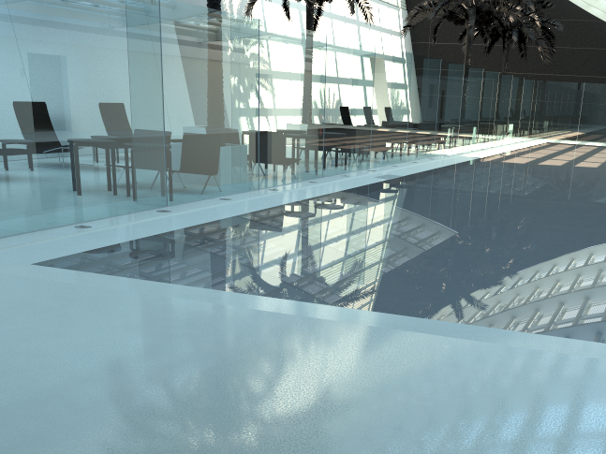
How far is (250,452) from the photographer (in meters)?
3.78

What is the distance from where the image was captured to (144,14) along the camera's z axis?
37.2 ft

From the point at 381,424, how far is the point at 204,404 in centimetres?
97

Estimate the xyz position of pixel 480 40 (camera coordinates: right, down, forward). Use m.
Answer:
(8.90, -9.10, 43.23)

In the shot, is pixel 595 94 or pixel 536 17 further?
pixel 595 94

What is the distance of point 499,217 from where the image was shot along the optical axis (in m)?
12.7

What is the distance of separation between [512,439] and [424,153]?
20.3 meters

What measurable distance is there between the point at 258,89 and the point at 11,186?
5906 mm

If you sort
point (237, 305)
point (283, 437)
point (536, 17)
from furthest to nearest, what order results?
point (536, 17) → point (237, 305) → point (283, 437)

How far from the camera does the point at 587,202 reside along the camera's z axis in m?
15.2

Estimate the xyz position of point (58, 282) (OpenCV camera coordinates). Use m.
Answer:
(-2.07, 0.48, 7.18)

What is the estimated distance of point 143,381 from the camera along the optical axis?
474 cm

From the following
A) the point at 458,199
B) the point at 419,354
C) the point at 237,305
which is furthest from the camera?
the point at 458,199

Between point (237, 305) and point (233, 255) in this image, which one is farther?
point (233, 255)

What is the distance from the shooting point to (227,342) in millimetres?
5571

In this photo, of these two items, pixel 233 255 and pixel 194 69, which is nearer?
pixel 233 255

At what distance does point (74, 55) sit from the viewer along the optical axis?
1013 cm

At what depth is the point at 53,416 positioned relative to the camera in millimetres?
4189

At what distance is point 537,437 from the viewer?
4.02 metres

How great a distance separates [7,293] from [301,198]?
25.0 ft

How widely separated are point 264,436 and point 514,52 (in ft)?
135

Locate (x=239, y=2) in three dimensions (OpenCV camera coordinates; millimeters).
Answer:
(-1903, -6774, 27812)

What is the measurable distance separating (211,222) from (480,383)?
6693 millimetres
